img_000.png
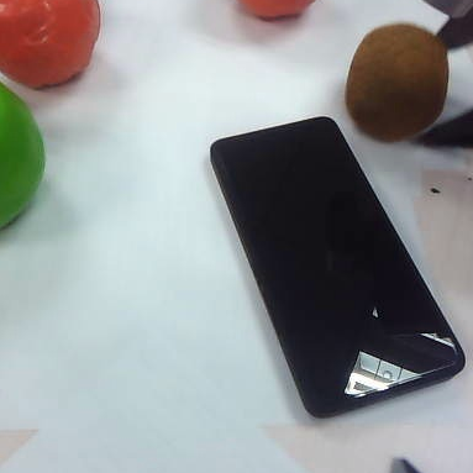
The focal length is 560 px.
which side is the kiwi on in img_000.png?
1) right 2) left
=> 1) right
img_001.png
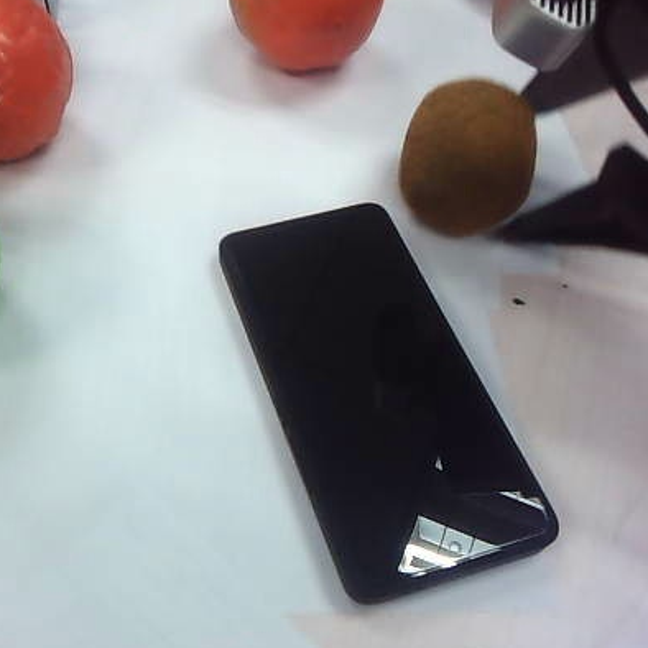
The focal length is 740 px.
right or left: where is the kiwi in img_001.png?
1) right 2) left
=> 1) right
